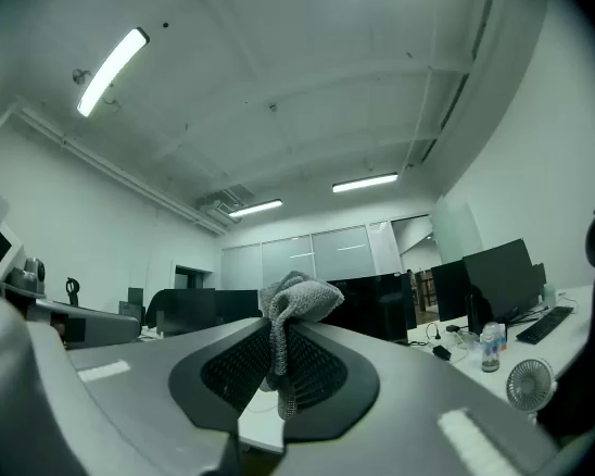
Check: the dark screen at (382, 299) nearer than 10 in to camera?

no

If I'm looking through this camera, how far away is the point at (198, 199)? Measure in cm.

The point at (198, 199) sits about 353.5 cm away.

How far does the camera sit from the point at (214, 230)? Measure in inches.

Estimated at 150.8 in.

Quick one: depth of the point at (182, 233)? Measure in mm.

Its depth is about 3138 mm.

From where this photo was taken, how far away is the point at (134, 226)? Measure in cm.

207.7 cm from the camera.

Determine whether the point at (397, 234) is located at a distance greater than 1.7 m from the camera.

yes

